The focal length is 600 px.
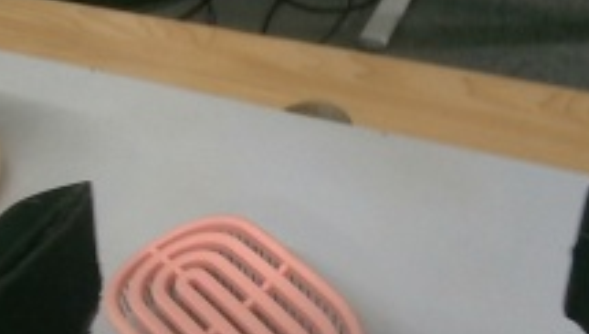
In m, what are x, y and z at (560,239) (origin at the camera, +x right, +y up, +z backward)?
(0.127, -0.035, -0.288)

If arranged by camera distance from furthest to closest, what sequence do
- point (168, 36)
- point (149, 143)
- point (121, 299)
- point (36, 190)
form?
point (168, 36)
point (149, 143)
point (36, 190)
point (121, 299)

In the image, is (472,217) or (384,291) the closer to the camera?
(384,291)

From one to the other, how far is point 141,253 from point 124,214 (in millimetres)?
55

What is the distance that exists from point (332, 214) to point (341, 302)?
81 mm

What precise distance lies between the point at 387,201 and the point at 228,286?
0.343ft

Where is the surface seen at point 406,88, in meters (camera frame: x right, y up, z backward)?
(0.075, 0.052, -0.405)

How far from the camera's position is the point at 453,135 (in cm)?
37.1

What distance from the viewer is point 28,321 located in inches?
2.75

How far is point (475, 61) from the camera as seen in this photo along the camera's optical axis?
55.75 inches

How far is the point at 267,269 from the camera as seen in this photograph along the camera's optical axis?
0.786ft

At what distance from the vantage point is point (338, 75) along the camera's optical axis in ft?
1.371

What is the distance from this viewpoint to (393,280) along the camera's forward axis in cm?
27.6

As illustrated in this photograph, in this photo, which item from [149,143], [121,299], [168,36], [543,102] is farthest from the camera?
[168,36]

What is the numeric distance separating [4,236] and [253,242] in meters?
0.181

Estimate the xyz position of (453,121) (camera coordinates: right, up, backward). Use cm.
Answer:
(10.0, 2.8, -38.0)

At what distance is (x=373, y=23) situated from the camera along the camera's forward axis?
148.7 cm

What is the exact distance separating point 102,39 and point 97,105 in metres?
0.109

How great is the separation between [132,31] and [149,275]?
0.275 m

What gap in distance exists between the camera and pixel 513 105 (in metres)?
0.388

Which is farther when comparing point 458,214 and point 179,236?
point 458,214

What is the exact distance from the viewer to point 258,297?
0.233 meters

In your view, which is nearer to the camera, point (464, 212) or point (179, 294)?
point (179, 294)
